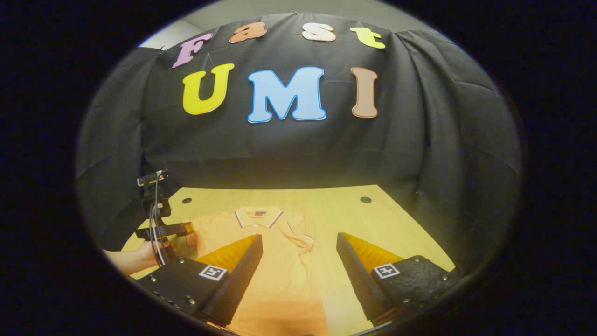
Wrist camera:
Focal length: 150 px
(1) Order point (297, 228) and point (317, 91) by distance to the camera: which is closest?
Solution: point (297, 228)
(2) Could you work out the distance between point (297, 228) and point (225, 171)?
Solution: 47.1 cm
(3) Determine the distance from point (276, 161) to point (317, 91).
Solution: 40.7 cm
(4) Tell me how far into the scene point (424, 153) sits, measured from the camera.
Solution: 58.3 cm
